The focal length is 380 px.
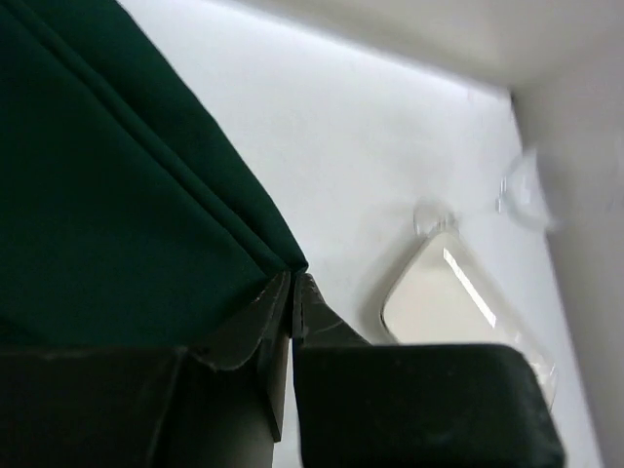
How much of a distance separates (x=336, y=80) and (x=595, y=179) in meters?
0.42

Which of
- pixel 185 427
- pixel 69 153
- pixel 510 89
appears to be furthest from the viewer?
pixel 510 89

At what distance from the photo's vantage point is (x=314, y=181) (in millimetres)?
375

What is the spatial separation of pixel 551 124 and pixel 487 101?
12.8cm

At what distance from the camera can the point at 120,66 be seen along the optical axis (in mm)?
237

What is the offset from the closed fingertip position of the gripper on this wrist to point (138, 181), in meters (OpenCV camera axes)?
(-0.100, -0.051, 0.079)

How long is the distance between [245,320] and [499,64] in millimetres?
636

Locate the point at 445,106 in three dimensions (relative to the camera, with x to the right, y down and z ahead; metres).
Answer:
(0.176, -0.180, 0.513)

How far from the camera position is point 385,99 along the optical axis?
1.498 ft

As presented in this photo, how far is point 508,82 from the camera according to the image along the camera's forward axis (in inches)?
24.16

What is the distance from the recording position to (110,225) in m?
0.22

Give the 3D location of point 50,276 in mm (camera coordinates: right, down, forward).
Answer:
(-146, 20, 208)

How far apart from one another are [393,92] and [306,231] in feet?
0.76

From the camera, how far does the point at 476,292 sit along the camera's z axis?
0.44 m

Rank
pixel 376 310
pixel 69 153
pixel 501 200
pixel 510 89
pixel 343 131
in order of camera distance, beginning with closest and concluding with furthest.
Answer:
pixel 69 153
pixel 376 310
pixel 343 131
pixel 501 200
pixel 510 89

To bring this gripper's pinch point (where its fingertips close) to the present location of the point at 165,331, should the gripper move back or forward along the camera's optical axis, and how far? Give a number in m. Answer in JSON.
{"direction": "forward", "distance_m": 0.076}

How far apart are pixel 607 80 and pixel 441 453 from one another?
2.290 ft

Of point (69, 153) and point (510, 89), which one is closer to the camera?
point (69, 153)

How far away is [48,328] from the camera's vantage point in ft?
0.67

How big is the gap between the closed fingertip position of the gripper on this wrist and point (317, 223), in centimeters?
21.8

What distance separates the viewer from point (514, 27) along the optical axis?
0.50m

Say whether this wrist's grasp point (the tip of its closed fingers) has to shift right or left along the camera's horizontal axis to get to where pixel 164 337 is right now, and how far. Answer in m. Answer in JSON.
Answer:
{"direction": "left", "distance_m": 0.083}

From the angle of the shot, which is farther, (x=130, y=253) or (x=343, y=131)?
(x=343, y=131)

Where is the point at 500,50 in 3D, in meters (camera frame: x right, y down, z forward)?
(0.267, -0.272, 0.542)

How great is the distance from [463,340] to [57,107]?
0.41 metres

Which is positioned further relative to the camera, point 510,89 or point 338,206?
point 510,89

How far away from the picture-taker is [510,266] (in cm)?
49.9
